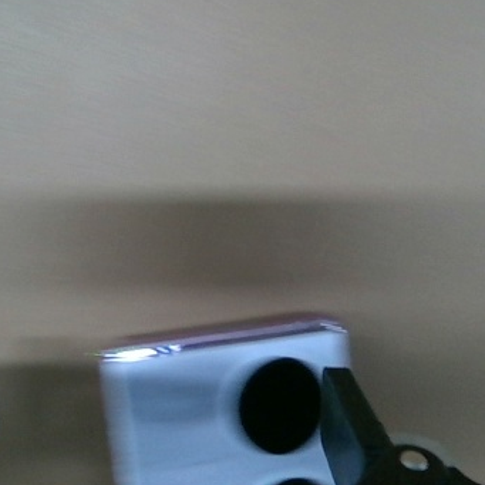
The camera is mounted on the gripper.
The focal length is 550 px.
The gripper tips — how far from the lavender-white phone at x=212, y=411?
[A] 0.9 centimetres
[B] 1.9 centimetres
B
